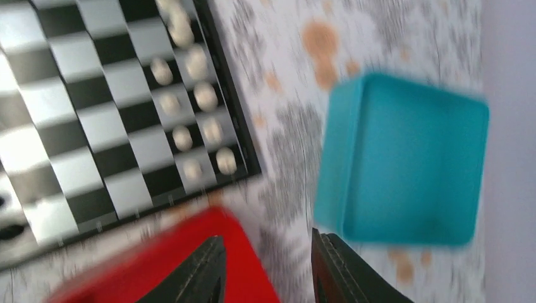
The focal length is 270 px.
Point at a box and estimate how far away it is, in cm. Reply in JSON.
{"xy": [404, 158], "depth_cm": 35.1}
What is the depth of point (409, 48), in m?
0.354
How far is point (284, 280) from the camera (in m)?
0.313
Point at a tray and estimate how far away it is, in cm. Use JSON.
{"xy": [158, 271], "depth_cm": 26.8}
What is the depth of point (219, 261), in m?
0.086
